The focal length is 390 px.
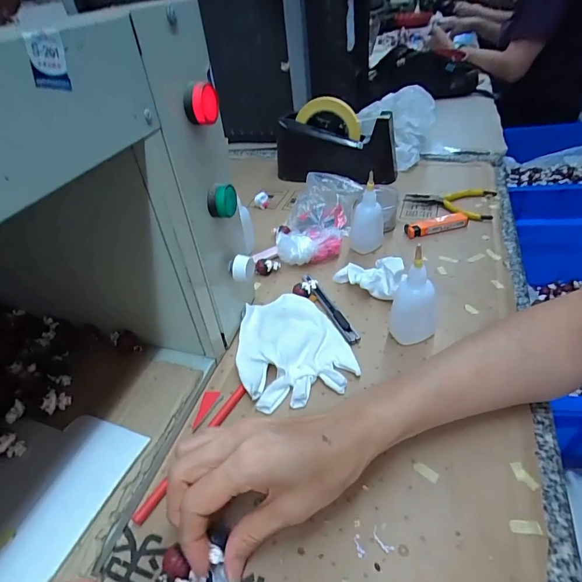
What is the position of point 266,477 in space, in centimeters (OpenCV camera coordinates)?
(-1.4, 10.6, 22.0)

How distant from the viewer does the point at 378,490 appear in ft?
0.894

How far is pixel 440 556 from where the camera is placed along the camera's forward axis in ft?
0.785

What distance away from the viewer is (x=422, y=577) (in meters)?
0.232

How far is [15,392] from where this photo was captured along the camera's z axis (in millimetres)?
341

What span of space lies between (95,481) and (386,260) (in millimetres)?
327

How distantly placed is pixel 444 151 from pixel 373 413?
2.027ft

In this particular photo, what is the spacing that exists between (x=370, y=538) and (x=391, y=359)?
6.04 inches

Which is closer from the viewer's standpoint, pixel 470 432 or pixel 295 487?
pixel 295 487

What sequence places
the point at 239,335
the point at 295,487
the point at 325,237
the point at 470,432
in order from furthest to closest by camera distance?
the point at 325,237 > the point at 239,335 > the point at 470,432 > the point at 295,487

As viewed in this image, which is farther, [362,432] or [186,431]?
[186,431]

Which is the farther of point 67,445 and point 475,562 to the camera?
point 67,445

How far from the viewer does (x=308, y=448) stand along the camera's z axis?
0.234 m

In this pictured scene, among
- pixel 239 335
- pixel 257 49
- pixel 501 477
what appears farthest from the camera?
pixel 257 49

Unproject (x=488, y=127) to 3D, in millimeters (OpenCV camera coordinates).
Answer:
(416, -345, 821)

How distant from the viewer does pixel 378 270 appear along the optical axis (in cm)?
42.4

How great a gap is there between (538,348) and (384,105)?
0.554 meters

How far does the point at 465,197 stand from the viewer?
57.7 centimetres

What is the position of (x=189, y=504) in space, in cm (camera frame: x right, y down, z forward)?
(-5.8, 12.1, 22.2)

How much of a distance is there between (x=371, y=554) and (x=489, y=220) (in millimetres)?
440

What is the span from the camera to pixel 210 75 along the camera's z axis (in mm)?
314

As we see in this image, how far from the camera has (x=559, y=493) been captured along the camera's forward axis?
268 mm

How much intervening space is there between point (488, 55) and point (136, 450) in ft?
4.559
